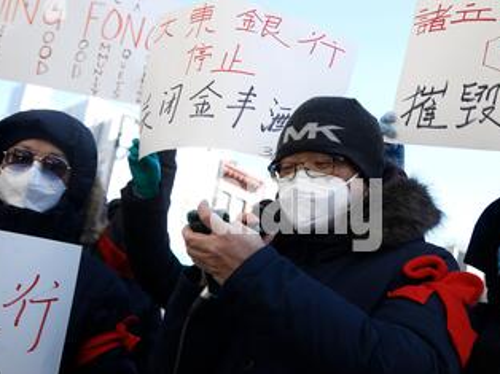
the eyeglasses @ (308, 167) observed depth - 1.92 m
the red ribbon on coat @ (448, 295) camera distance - 1.69 m
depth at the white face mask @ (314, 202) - 1.87 m
